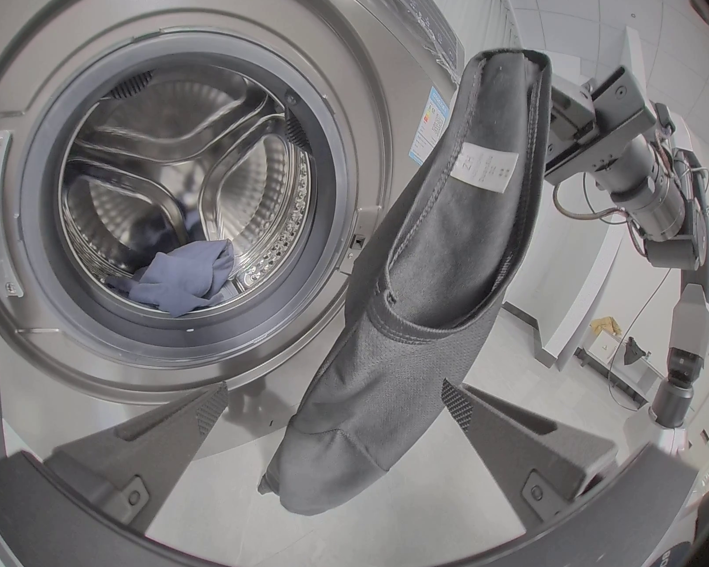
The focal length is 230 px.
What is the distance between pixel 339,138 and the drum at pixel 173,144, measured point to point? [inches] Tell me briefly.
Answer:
It's about 12.7 in.
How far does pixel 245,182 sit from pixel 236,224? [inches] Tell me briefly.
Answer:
They're about 4.0 in apart.
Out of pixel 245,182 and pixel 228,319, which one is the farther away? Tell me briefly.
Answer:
Pixel 245,182.
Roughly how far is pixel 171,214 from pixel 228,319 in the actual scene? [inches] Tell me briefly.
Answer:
It comes to 10.1 in.
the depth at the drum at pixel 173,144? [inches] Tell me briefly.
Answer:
Somewhere near 11.0 in.
